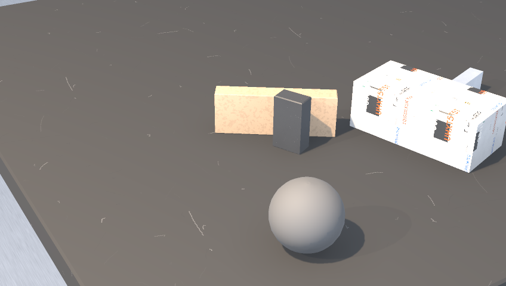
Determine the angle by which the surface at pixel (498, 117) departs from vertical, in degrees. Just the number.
0

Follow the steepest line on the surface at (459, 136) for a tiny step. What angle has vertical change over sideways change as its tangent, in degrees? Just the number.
90

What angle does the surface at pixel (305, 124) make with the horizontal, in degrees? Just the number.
90

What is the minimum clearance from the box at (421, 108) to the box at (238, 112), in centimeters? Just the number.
1.6

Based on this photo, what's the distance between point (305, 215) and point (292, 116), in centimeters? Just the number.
16.2

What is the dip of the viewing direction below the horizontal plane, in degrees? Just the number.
30

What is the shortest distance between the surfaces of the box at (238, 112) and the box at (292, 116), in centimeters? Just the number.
0.5

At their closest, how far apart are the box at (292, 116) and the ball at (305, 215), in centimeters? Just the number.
10.5

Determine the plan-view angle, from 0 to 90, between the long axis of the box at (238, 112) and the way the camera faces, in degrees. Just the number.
87

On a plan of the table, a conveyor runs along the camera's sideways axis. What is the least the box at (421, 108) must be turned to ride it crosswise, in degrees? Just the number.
49

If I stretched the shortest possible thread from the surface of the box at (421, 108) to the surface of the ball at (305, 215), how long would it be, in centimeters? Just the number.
14.9

